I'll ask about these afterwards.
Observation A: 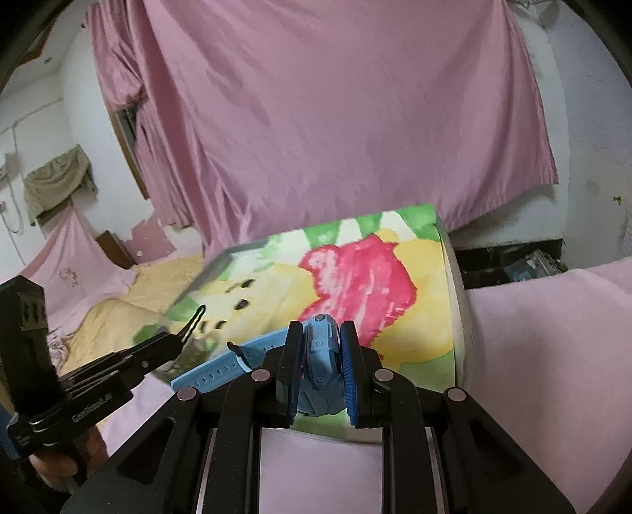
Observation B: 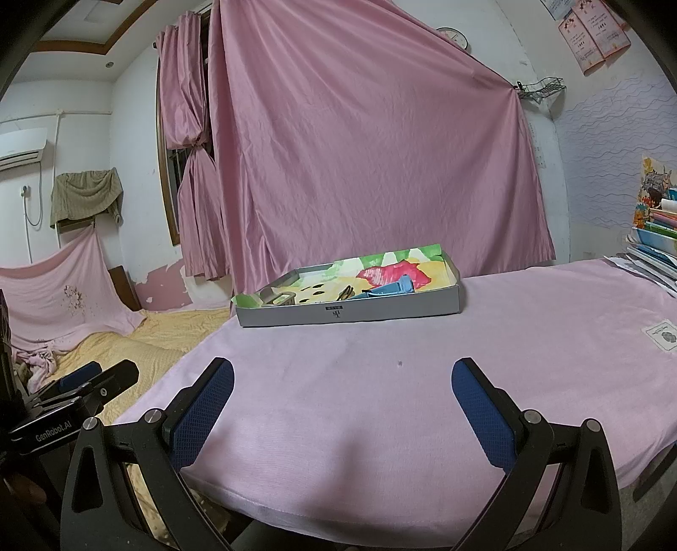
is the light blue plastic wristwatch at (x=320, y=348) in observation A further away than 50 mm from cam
Yes.
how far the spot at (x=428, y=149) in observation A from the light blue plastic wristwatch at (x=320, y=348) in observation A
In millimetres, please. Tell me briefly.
Around 850 mm, point to point.
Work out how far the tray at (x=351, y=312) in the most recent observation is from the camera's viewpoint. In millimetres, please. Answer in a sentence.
It's about 342 mm away.
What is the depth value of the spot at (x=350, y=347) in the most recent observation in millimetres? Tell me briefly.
Approximately 290 mm.
